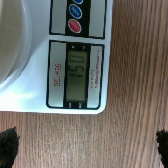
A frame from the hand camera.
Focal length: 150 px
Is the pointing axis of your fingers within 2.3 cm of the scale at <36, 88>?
Nope.
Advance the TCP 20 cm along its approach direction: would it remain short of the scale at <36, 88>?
Nope.
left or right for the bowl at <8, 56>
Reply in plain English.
Pretty sure it's left.
